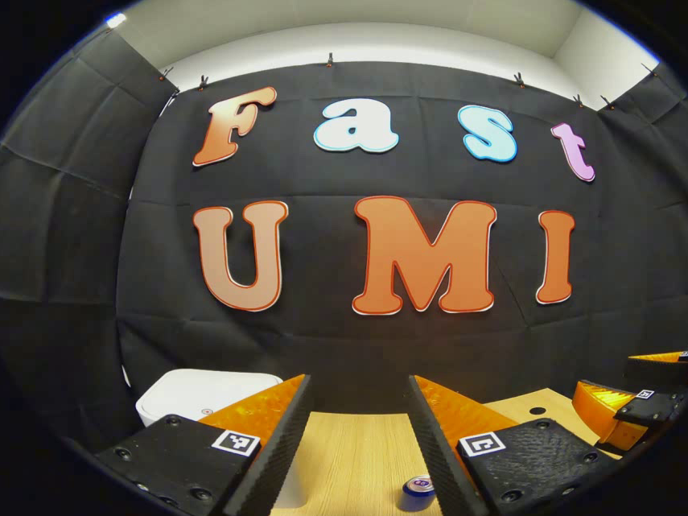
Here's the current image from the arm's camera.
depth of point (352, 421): 27 in
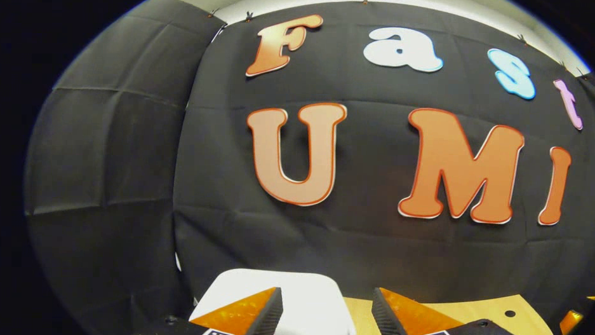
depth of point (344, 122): 22 in
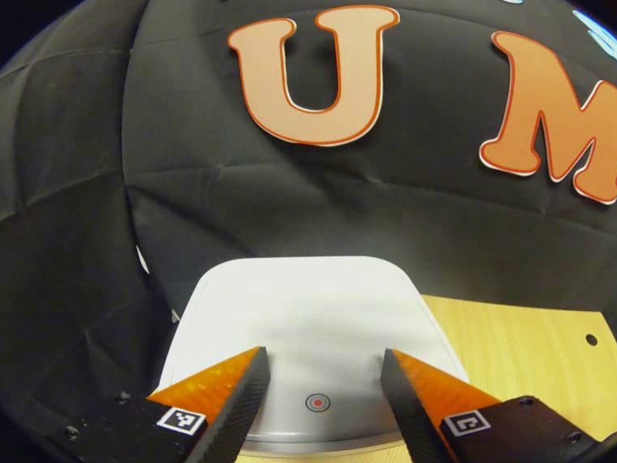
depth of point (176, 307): 31 in
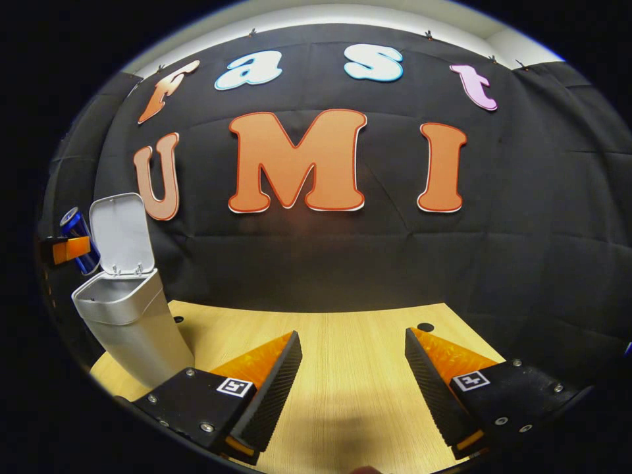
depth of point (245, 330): 22 in
